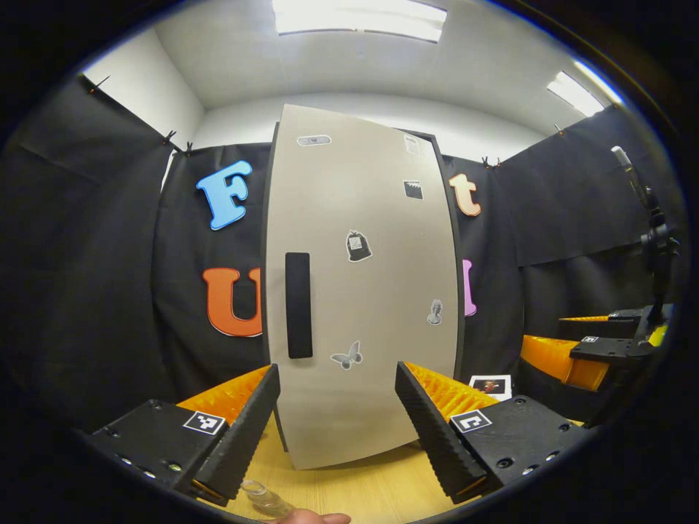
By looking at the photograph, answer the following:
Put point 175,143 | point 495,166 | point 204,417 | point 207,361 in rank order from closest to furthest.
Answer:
point 204,417
point 207,361
point 175,143
point 495,166

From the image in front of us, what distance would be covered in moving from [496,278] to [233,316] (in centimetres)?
105.7

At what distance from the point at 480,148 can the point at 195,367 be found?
194.9cm

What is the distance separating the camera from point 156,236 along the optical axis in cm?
70.5

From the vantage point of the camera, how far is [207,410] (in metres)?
0.072

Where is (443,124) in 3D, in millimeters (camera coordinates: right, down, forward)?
(593, -975, 1134)

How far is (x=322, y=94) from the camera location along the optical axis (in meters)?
1.122

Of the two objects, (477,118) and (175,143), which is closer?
(175,143)

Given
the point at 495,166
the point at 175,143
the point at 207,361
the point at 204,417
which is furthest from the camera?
the point at 495,166

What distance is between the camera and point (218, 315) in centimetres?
70.8

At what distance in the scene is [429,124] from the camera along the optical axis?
3.687ft

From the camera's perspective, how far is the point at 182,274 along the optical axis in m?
0.712

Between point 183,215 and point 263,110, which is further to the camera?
point 263,110

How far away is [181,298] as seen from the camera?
68.9 cm

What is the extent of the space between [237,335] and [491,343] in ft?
3.316

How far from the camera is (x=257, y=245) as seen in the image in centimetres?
81.8

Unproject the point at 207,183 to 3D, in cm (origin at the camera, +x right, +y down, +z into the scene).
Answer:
(-63.9, -40.9, 85.4)

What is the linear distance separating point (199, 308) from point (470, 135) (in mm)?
1787

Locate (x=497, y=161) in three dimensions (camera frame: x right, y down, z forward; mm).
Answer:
(913, -702, 1089)

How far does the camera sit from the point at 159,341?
2.069ft

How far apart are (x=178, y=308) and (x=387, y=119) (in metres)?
1.486

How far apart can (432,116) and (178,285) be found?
5.604ft

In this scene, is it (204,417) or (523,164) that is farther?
(523,164)
